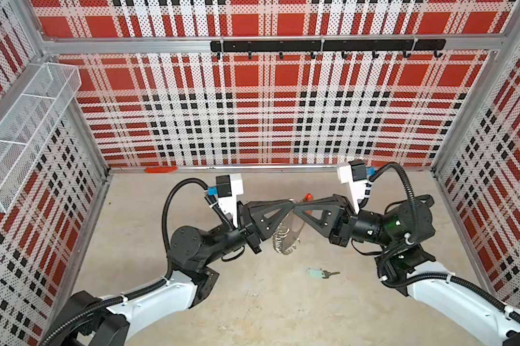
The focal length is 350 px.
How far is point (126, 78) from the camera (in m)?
1.018
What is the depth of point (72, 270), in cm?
104.1
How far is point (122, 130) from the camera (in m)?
1.171
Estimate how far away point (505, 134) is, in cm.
95.4
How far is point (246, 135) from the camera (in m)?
1.212
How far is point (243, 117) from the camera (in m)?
1.145
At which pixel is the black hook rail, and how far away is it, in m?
(438, 46), 0.909 m
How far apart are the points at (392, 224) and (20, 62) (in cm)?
93.3
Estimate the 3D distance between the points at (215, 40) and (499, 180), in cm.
85.5
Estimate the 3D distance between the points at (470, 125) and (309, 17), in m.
0.608
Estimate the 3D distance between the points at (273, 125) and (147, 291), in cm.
77.7
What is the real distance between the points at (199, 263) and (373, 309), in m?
0.524
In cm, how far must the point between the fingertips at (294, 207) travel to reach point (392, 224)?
17.1
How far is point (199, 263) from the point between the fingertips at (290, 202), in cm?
20.0
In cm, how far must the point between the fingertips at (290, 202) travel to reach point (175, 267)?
24.1
